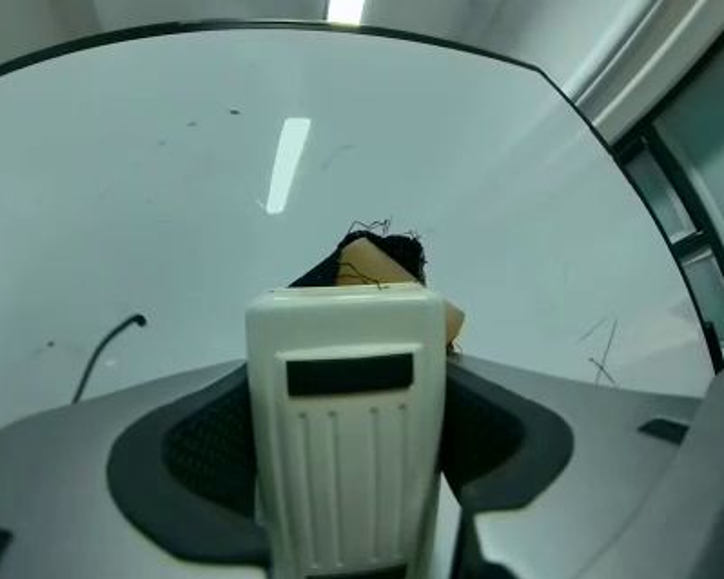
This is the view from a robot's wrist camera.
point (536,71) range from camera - 38.0 centimetres
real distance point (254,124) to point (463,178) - 14.9 centimetres
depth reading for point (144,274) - 9.9 centimetres
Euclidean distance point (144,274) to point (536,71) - 65.8 centimetres
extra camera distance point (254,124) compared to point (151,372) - 4.8 centimetres
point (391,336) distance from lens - 8.8 centimetres
